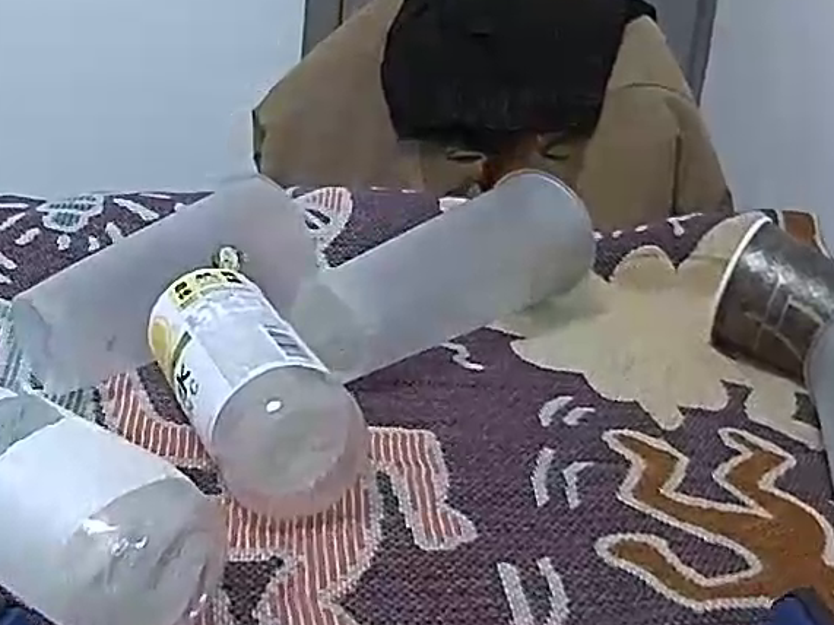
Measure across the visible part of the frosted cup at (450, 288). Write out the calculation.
Real size ≈ 7.1 cm
Edges: (418, 225), (472, 329)
Size in pixels = √((472 - 418)² + (329 - 225)²) = 117 px
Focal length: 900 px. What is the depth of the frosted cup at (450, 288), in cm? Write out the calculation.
Depth = focal length · real size / size in pixels = 900 · 7.1 / 117 = 54.6 cm
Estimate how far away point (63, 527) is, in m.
0.271
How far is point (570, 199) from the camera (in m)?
0.552
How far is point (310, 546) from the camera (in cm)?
36.1
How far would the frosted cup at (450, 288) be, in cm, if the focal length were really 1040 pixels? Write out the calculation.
Depth = focal length · real size / size in pixels = 1040 · 7.1 / 117 = 63.1 cm
